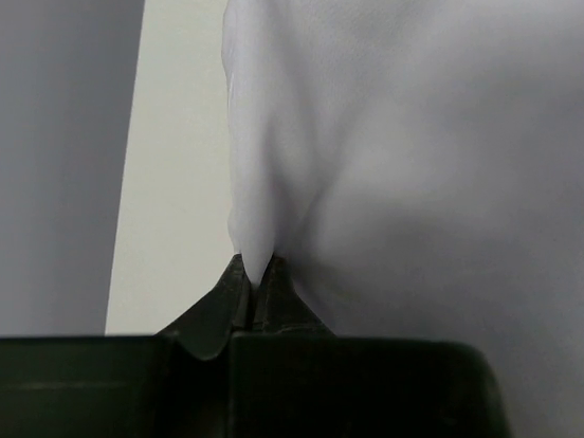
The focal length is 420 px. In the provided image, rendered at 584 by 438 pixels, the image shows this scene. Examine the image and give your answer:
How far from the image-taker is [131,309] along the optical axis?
0.796 feet

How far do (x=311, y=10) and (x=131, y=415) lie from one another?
12.9cm

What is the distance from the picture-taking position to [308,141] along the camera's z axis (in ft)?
0.465

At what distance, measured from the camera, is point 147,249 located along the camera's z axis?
8.78 inches

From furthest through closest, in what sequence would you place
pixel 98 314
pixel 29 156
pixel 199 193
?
1. pixel 98 314
2. pixel 29 156
3. pixel 199 193

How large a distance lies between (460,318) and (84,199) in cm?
22.4

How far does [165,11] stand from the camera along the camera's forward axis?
184 millimetres

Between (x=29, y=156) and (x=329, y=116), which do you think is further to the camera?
(x=29, y=156)

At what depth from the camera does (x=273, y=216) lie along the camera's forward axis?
14.7 cm

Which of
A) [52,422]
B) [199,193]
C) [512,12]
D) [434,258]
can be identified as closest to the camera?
[52,422]

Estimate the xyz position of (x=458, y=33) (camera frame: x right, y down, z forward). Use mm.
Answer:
(47, -52, 118)

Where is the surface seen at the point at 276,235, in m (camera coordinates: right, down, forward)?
(-0.006, 0.006, 0.149)

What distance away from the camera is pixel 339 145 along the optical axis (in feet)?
0.461

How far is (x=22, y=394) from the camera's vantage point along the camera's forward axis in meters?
0.031

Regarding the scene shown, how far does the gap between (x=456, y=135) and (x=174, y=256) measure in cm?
14.6

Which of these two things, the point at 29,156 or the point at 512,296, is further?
the point at 29,156

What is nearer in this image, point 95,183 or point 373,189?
point 373,189

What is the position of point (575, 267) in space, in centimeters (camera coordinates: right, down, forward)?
(7.7, 1.3, 11.5)

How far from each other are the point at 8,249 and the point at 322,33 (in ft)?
0.715

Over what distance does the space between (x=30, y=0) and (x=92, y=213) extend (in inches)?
4.70

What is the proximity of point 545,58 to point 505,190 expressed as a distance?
3.5cm

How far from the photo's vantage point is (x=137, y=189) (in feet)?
0.716

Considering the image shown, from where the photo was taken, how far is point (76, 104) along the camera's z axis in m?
0.229
